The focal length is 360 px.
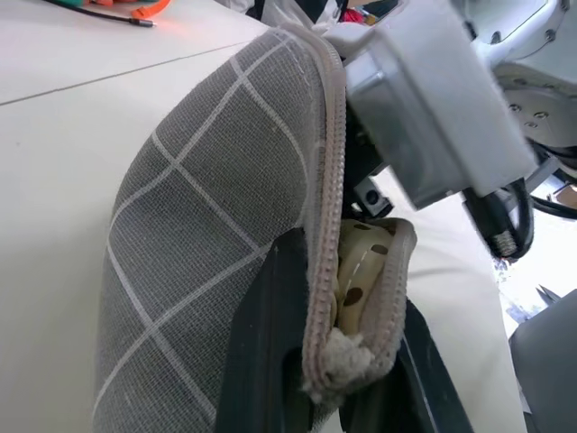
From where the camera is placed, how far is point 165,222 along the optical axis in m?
0.109

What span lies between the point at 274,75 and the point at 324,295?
0.064m

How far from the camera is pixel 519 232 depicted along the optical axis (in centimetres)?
10.1

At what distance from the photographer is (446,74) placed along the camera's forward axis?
0.239 feet

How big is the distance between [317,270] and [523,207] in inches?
2.95

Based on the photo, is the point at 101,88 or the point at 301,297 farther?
the point at 101,88

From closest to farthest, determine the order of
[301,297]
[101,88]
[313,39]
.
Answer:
[301,297], [313,39], [101,88]

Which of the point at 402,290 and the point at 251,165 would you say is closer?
the point at 402,290

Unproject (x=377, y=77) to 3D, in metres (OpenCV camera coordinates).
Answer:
(0.021, -0.032, 0.080)

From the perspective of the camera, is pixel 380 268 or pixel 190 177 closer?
pixel 380 268

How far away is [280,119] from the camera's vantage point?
0.322ft

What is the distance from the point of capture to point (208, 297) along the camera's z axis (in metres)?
0.094

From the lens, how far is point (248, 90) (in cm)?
10.0

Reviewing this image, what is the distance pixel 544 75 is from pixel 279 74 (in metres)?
0.120

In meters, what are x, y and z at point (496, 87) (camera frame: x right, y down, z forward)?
(0.042, -0.026, 0.070)

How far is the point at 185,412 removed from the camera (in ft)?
0.267

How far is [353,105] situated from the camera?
0.276 feet

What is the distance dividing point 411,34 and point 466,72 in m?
0.014

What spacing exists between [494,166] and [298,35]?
6.2cm

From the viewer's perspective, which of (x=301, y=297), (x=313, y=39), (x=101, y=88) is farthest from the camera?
(x=101, y=88)

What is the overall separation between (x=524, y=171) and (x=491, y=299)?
0.923 ft

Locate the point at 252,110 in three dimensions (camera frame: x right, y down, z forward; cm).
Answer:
(-0.9, -3.1, 10.0)

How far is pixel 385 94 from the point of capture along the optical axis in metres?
0.080
